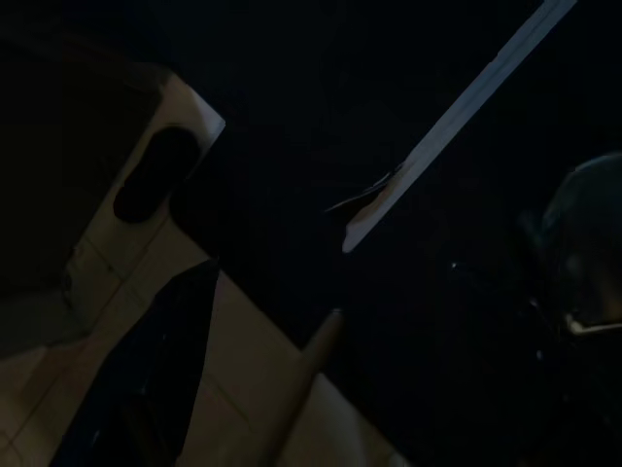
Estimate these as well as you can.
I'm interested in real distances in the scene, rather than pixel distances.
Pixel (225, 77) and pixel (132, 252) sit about 13.0 inches from each other.
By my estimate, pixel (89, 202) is 25.1 inches from the camera.
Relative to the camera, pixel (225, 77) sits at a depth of 22.9 inches.
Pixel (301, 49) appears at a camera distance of 21.4 inches.
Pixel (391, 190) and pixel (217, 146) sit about 10.8 inches from each other.
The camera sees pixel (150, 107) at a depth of 23.4 inches.
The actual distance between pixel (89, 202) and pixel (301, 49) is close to 16.5 inches.
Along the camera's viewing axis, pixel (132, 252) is 26.1 inches out.
